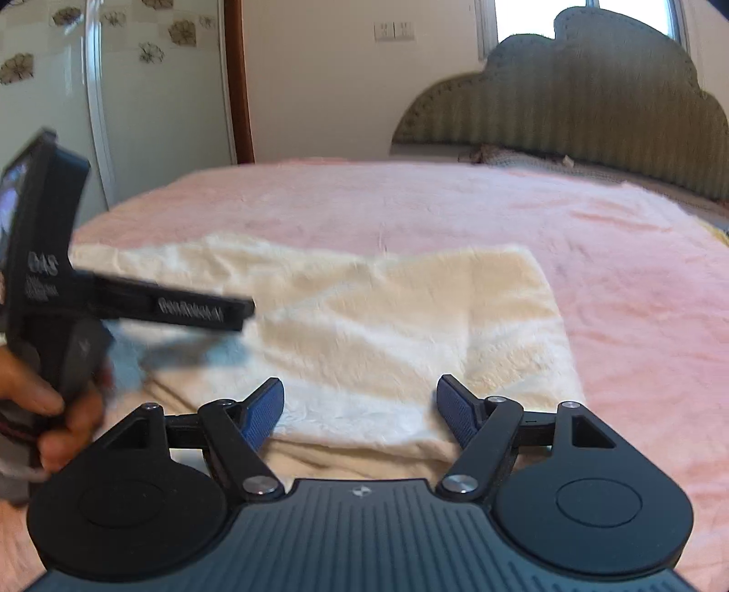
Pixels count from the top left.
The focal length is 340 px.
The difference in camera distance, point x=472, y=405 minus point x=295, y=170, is -579 millimetres.
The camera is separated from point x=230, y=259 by 290 millimetres.
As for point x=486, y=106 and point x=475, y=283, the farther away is point x=486, y=106.
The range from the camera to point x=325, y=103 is 1366 millimetres.
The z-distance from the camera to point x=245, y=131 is 1488 millimetres.
